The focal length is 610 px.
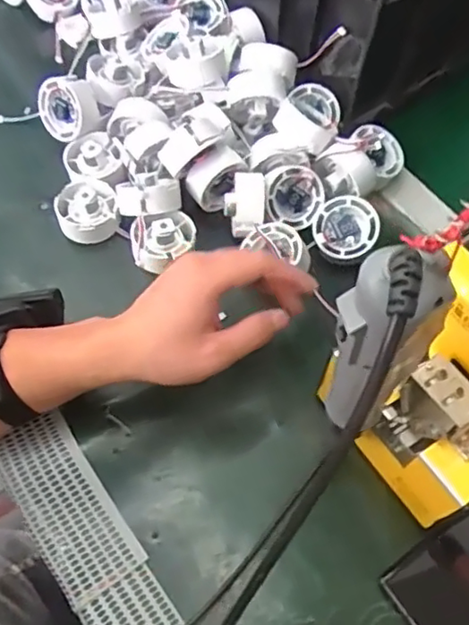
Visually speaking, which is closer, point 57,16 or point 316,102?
point 316,102

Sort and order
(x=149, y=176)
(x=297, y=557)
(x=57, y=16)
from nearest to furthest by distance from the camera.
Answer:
(x=297, y=557) → (x=149, y=176) → (x=57, y=16)

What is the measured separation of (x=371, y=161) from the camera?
1.816 feet

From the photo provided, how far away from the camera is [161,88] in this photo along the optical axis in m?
0.571

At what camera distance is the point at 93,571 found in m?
0.396

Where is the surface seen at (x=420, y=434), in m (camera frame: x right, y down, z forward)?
(0.115, 0.077, 0.382)

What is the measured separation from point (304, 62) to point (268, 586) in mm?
455

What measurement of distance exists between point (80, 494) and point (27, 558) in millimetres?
206

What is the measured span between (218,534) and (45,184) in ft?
1.153

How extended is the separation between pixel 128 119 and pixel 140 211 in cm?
10.5

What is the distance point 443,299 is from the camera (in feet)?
0.767

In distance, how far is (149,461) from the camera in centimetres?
43.4

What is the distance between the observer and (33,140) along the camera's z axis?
60.1cm

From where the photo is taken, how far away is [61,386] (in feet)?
1.332

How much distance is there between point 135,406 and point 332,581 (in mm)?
187

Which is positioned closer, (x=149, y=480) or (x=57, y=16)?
(x=149, y=480)

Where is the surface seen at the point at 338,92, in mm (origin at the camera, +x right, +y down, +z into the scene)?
(100, -211, 599)

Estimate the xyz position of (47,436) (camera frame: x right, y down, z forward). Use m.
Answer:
(-0.137, 0.091, 0.438)

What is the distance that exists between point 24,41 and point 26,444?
47.3 centimetres

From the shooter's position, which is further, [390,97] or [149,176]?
[390,97]

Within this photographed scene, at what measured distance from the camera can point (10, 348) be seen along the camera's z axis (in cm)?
40.8

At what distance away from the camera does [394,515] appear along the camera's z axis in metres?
0.423

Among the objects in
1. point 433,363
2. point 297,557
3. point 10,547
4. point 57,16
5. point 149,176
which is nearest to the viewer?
point 433,363
